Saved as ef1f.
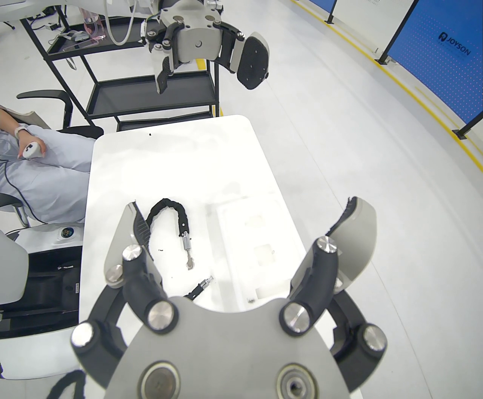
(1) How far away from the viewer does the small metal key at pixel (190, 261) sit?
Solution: 0.472 meters
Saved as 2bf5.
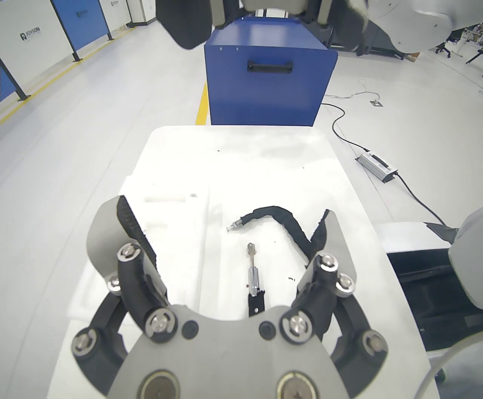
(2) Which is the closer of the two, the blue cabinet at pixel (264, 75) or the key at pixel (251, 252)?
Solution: the key
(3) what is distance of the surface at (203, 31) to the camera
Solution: 0.146 meters
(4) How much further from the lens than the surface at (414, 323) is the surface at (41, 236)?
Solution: 0.725 meters
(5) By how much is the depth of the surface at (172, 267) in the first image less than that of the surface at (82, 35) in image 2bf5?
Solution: 2.525 meters
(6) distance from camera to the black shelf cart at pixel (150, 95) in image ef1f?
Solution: 1.093 meters
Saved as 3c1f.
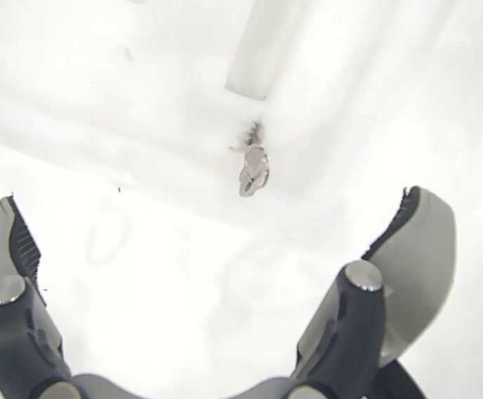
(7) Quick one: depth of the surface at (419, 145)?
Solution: 0.211 meters
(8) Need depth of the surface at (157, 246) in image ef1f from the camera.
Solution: 0.490 meters
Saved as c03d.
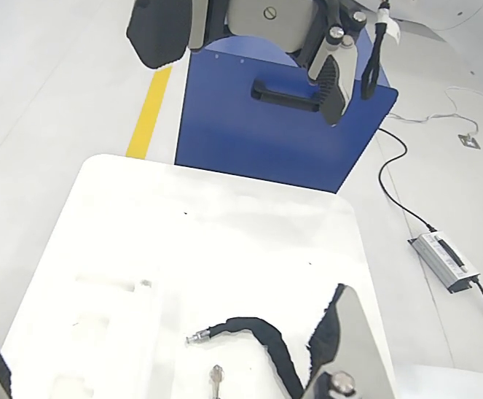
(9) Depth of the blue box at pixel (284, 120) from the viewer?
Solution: 0.812 meters
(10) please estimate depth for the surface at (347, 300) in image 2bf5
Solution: 0.075 meters
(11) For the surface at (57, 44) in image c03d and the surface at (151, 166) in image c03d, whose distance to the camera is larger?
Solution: the surface at (57, 44) in image c03d
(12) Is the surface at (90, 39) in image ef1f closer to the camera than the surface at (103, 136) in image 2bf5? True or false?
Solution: true
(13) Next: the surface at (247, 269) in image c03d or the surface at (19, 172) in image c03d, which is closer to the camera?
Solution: the surface at (247, 269) in image c03d
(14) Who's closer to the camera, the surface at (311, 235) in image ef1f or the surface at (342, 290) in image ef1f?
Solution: the surface at (342, 290) in image ef1f
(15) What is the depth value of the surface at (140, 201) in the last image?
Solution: 0.696 meters
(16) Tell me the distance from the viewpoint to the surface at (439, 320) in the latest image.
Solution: 1.474 meters
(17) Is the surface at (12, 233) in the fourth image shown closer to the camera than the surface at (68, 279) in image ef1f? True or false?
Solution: false
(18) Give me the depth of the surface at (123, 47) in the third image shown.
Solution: 0.156 meters
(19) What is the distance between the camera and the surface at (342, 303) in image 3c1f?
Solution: 0.083 meters
